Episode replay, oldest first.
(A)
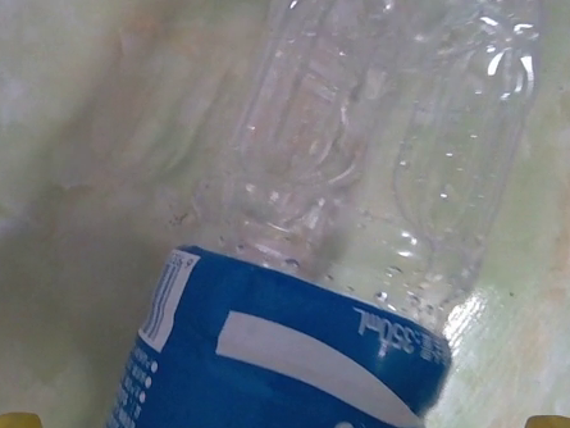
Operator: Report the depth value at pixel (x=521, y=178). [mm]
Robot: 169 mm
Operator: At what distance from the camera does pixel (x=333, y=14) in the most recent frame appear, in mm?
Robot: 153 mm
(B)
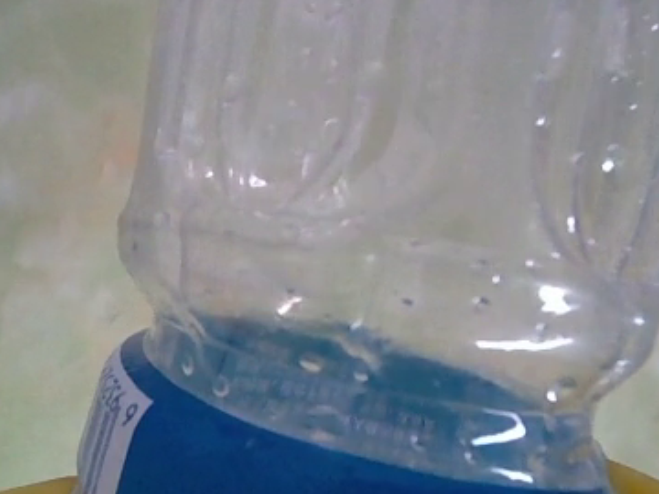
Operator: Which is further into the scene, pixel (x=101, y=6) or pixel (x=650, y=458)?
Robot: pixel (x=650, y=458)
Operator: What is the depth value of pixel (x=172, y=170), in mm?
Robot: 237 mm
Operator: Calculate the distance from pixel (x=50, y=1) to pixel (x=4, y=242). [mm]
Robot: 81 mm
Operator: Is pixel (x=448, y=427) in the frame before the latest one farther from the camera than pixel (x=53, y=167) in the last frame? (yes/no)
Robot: no
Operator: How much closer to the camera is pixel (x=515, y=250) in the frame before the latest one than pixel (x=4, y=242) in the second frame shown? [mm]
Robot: 38 mm
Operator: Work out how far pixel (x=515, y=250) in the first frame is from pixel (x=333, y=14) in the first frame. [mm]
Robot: 95 mm
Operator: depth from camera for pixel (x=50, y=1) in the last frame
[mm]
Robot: 226 mm
